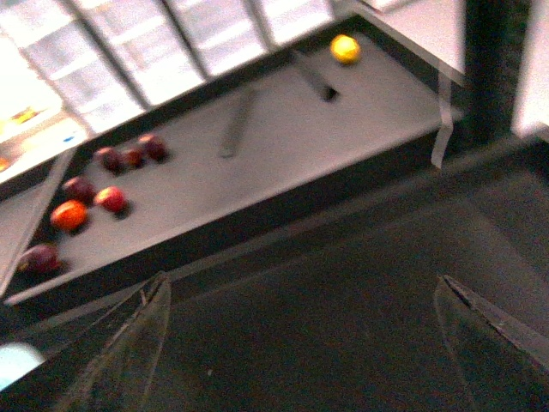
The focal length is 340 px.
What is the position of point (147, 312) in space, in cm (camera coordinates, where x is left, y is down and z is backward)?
(3.0, 2.4, -8.0)

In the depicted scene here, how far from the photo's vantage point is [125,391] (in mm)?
61

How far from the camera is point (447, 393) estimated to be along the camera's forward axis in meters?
0.074

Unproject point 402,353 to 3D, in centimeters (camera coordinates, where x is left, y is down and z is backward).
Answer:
(-3.3, 3.7, -8.9)

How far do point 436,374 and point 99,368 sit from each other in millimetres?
71

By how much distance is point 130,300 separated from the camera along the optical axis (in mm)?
80

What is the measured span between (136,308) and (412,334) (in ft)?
0.218

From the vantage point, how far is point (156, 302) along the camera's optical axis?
84 millimetres

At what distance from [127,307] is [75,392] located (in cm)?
2.2

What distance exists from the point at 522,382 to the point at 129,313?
8.4 cm

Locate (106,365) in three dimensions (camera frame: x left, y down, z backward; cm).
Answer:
(3.2, 3.0, -6.5)

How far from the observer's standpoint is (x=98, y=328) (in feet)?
0.233

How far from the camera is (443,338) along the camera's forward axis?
78mm

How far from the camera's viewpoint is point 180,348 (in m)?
0.070

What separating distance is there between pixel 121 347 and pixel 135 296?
14 millimetres

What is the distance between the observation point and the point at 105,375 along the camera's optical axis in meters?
0.065

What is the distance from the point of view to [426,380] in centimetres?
8.0
